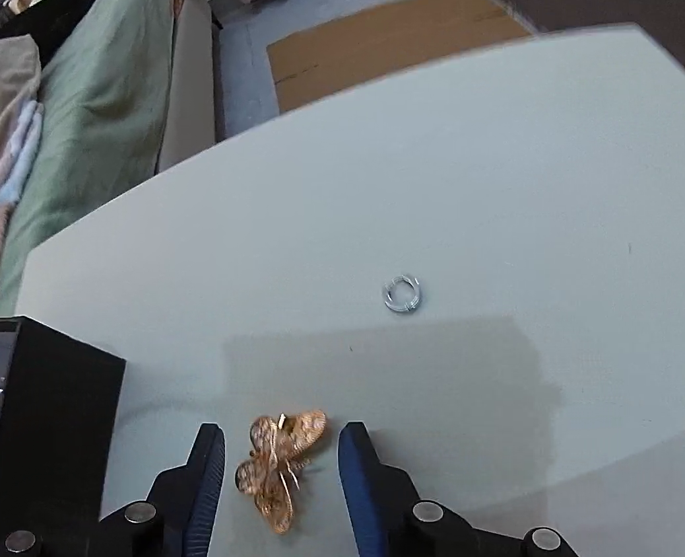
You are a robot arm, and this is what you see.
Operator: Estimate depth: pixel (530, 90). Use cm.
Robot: 16.0 centimeters.
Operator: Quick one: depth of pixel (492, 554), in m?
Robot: Pixel (492, 554) sits about 0.064 meters away.
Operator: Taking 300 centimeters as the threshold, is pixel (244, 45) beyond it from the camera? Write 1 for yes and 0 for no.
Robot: 0
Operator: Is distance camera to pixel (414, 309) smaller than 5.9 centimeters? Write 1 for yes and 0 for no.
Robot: 0
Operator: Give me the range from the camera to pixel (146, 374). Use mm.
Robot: About 159 millimeters from the camera.
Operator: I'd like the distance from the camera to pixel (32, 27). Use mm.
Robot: It's roughly 643 millimeters from the lens.
